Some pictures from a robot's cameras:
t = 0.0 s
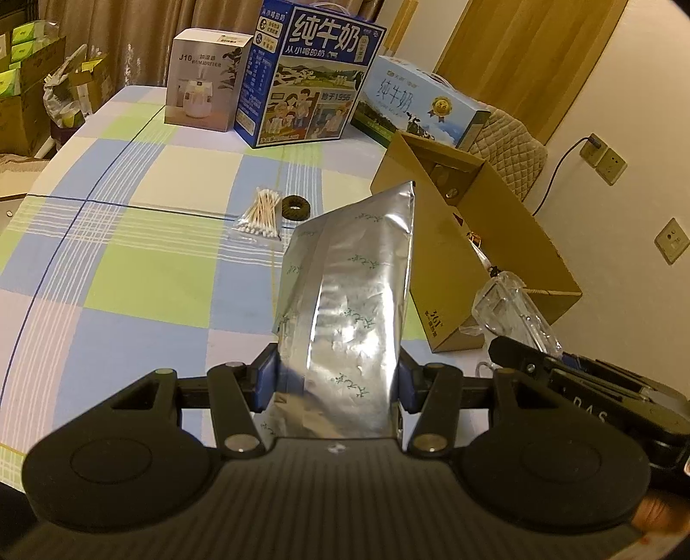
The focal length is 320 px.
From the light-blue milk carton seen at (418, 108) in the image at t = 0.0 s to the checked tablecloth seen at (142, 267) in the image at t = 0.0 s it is 63 cm.
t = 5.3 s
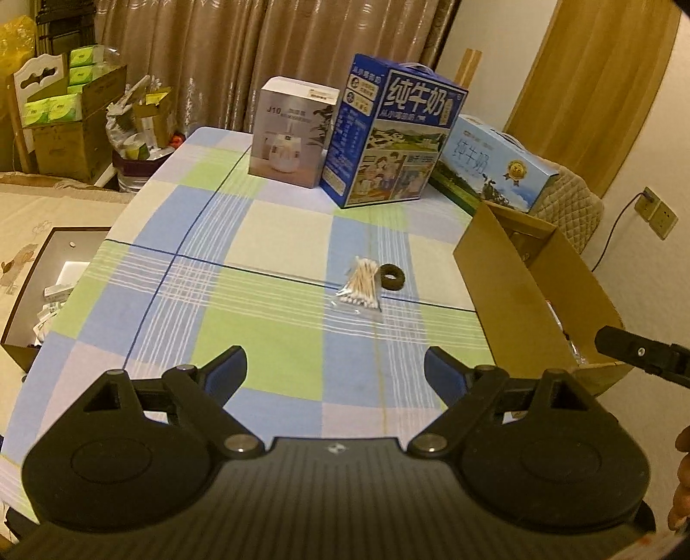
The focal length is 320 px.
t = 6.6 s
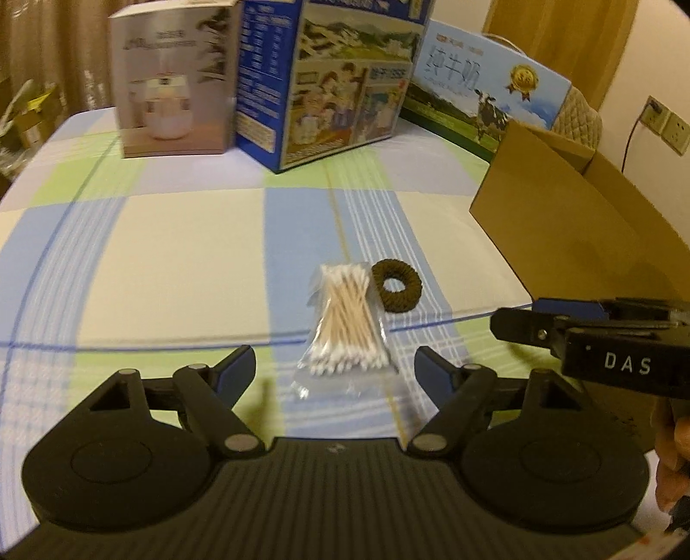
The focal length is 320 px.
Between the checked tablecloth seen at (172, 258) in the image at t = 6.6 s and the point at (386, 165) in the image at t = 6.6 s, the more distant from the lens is the point at (386, 165) in the image at t = 6.6 s.
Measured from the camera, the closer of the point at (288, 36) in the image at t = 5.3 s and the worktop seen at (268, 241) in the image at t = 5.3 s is the worktop seen at (268, 241) in the image at t = 5.3 s.
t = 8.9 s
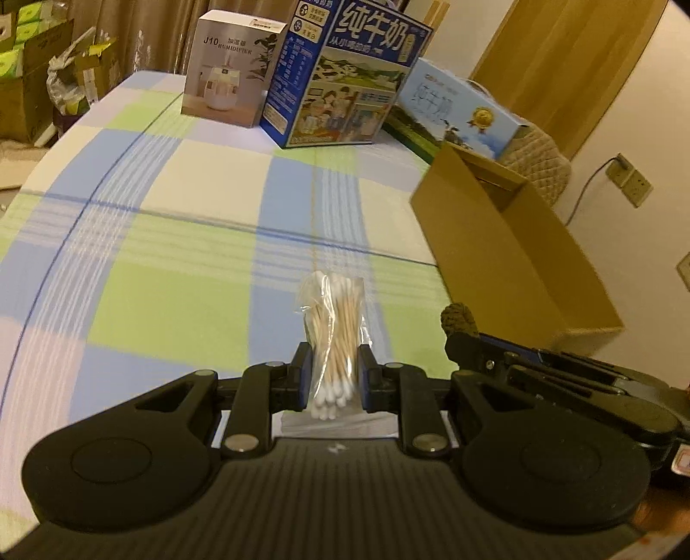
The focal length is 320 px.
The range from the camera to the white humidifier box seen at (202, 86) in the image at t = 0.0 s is 48 cm.
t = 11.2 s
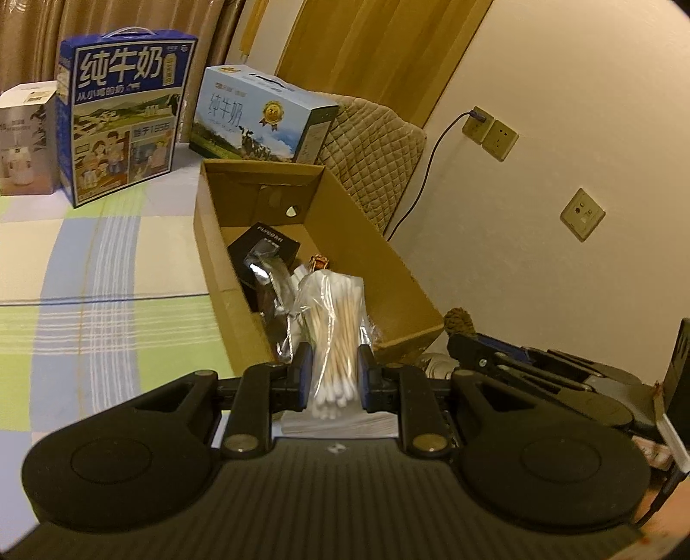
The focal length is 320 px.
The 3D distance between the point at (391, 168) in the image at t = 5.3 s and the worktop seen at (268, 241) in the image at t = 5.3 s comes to 28 cm.
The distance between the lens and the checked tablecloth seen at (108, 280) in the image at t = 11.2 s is 37 cm.
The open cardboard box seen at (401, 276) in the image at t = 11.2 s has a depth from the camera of 41 cm.
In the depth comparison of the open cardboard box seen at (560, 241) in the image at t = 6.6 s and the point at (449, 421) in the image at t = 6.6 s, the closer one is the point at (449, 421) in the image at t = 6.6 s.
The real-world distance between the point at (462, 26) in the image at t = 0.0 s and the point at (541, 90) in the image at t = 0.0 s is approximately 35 cm.
